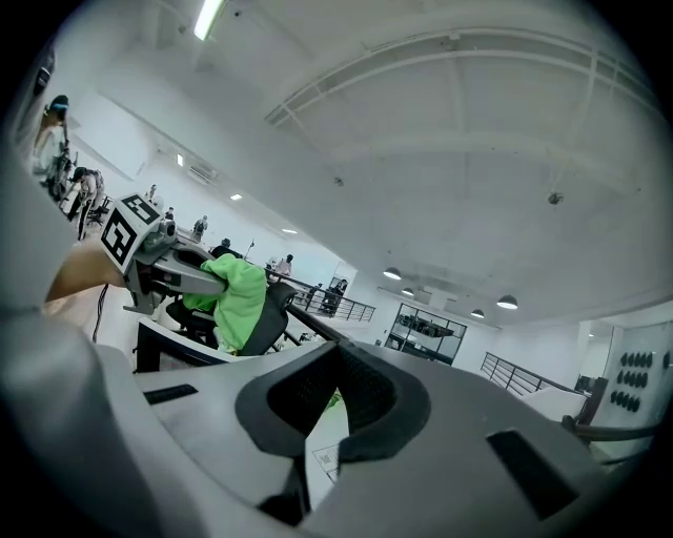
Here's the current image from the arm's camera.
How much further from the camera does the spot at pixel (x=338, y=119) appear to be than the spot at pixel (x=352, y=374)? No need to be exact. 1.9 m
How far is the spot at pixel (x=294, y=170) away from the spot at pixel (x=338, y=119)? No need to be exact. 1.3 m
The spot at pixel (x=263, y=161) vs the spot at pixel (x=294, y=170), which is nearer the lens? the spot at pixel (x=263, y=161)
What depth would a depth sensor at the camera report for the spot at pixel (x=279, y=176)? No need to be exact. 2.8 m
